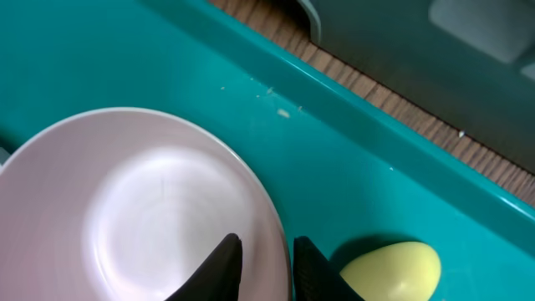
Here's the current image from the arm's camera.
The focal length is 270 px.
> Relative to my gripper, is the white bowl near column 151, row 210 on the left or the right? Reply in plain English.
Left, judging by the image.
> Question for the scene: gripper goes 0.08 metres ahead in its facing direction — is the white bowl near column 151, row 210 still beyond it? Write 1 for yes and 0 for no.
0
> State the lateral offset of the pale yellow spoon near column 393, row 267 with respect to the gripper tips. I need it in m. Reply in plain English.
0.058 metres right, approximately.
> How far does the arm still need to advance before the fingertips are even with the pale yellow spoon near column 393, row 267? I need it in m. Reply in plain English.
I'd say 0.017 metres.
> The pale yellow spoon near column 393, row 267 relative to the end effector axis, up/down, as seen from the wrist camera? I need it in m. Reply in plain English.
0.030 metres down.
